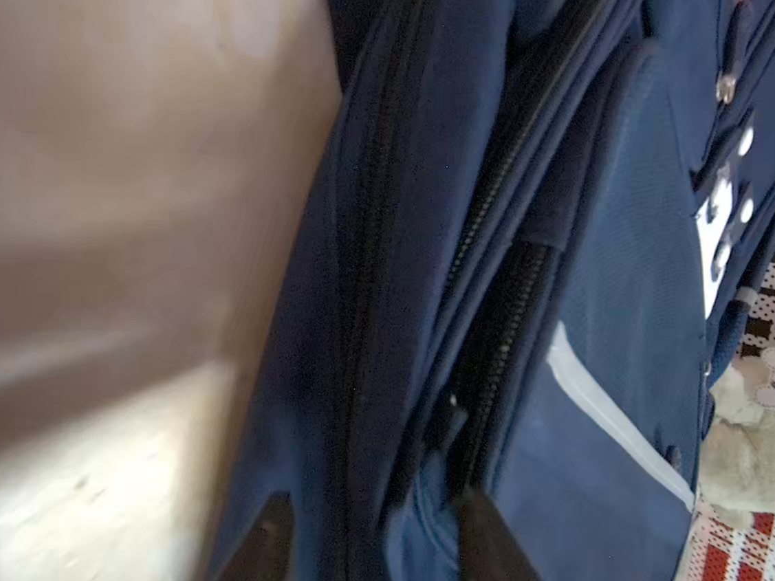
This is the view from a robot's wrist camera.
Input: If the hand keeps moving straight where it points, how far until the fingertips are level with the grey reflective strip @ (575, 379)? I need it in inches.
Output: 2 in.
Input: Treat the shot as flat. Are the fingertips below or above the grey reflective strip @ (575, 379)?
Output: Below.
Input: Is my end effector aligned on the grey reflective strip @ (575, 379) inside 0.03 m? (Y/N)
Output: N.
